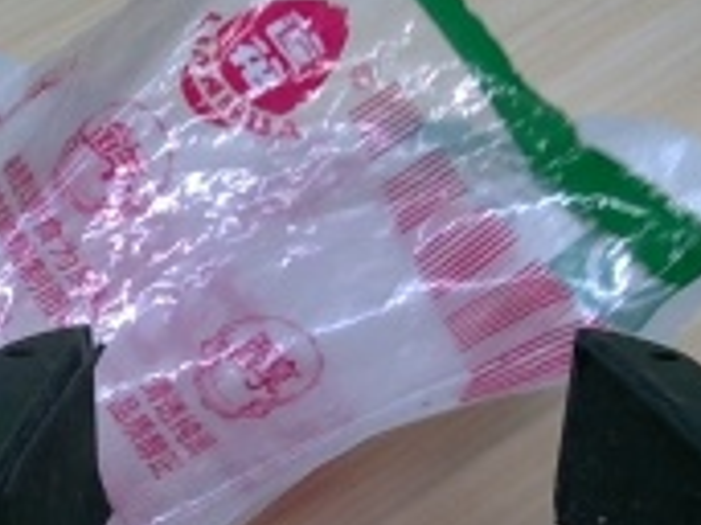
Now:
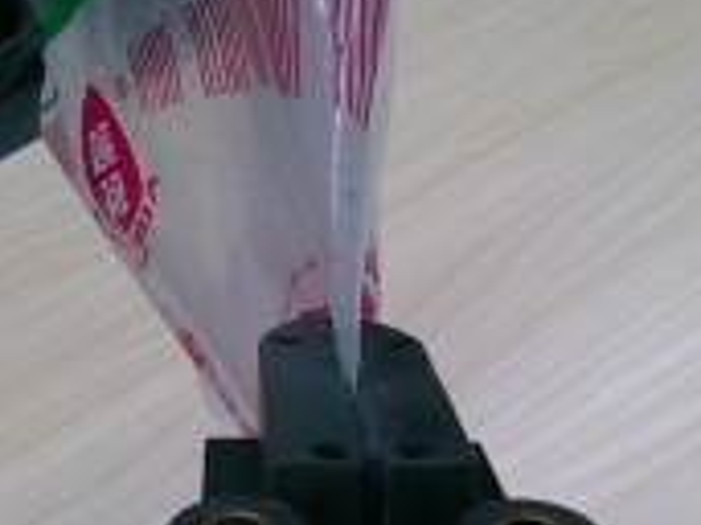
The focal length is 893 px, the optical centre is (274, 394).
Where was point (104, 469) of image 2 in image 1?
out of view
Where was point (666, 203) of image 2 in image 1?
out of view
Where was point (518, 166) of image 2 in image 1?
out of view
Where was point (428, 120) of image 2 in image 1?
out of view
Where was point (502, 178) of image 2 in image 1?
out of view
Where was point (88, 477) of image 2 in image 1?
out of view
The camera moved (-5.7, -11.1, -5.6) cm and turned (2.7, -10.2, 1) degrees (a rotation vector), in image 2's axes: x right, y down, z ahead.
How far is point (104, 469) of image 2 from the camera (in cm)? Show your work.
Same point in image 1: out of view, so can't triangulate
Depth ≈ 34.6 cm
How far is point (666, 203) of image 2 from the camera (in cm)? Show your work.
Same point in image 1: out of view, so can't triangulate
Depth ≈ 35.5 cm
